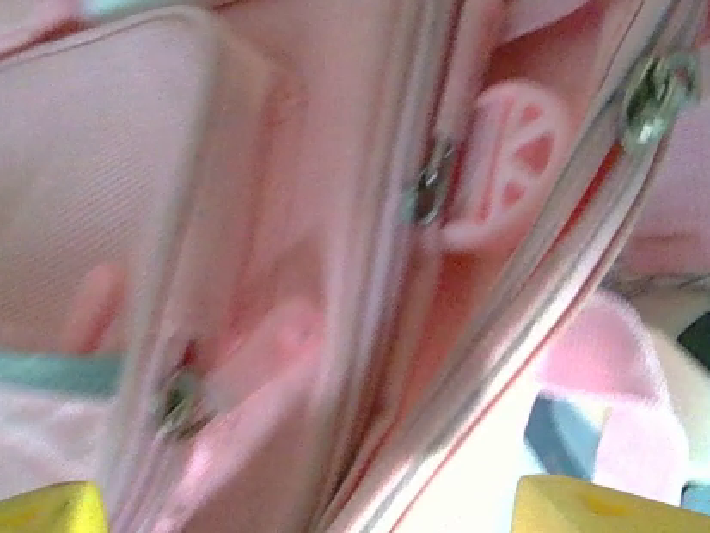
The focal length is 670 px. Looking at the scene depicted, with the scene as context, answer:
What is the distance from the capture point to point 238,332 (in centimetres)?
14.7

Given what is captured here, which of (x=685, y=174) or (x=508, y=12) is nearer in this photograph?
(x=508, y=12)

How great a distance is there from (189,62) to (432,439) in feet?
0.33

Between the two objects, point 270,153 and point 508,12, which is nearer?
point 508,12

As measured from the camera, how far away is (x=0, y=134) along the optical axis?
219mm

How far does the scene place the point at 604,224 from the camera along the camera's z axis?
0.375ft

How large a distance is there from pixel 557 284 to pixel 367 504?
0.160 feet

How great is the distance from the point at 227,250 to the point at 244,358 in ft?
0.08

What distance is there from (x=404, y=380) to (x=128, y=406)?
58mm

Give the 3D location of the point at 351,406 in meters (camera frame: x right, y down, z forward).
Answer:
(-0.001, 0.027, 0.129)

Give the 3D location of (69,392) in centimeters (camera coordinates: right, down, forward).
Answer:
(-6.5, 2.9, 14.8)

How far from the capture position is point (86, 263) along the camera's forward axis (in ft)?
0.55

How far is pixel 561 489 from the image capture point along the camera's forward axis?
3.38 inches

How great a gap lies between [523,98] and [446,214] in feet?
0.08

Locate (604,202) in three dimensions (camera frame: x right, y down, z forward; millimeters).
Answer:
(41, -11, 114)

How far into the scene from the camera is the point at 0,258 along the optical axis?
20.0 cm

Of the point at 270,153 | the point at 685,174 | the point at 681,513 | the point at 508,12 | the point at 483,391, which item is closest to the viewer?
the point at 681,513

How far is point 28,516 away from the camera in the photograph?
7.7cm

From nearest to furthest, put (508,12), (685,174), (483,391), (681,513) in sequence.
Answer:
(681,513) < (483,391) < (508,12) < (685,174)

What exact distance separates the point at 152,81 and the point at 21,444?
95 mm

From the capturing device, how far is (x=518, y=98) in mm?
127

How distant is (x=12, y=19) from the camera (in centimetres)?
23.9

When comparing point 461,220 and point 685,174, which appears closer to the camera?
point 461,220
